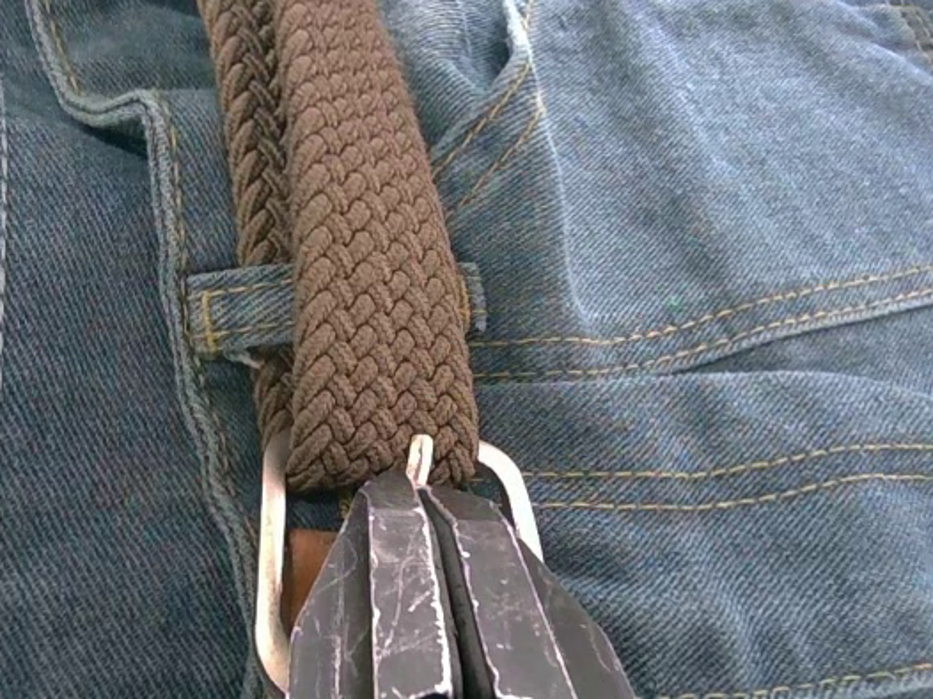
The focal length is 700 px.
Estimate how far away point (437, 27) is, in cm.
15.2
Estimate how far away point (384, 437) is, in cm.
9.8
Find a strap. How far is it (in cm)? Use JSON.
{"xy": [382, 371], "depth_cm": 9.9}
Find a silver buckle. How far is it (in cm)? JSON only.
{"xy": [272, 643], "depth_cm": 9.4}
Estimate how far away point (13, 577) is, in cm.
10.1
